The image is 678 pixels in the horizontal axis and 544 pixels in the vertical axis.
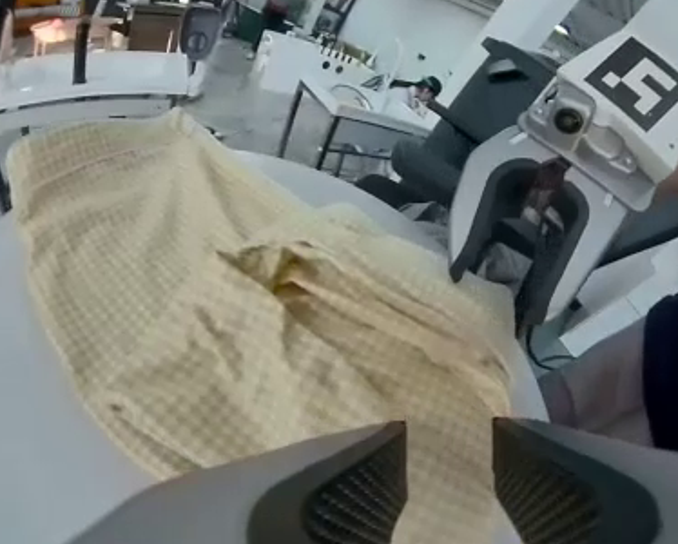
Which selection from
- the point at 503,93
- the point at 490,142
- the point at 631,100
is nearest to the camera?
the point at 631,100

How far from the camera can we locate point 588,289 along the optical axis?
1.502 m

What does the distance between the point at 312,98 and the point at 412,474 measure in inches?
59.75

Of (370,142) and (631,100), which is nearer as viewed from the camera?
(631,100)

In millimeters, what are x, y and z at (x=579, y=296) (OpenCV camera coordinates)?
(1826, 177, 1571)

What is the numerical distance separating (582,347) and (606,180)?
70.43 inches

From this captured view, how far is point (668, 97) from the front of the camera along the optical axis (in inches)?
2.57

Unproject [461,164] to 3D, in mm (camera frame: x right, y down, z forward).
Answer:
(372, -360, 796)

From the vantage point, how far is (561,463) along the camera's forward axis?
55 mm

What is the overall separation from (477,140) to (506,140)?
70.6 cm

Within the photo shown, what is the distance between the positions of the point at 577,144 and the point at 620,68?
57mm

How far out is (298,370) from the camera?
157mm

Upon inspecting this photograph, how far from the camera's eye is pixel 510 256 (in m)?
0.529

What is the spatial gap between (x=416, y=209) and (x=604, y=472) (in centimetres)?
56.9

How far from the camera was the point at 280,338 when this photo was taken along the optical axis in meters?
0.167

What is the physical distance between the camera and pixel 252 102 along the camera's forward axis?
9.141 feet

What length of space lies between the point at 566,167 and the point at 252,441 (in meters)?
0.242

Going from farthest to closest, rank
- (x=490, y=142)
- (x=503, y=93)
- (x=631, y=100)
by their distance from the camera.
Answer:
(x=503, y=93)
(x=490, y=142)
(x=631, y=100)

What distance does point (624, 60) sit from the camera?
0.080 m

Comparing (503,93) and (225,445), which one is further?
(503,93)

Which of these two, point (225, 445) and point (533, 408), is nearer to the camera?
point (225, 445)

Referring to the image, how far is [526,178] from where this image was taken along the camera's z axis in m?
0.147

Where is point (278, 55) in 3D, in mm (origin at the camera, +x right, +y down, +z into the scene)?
(-886, -2498, 2949)
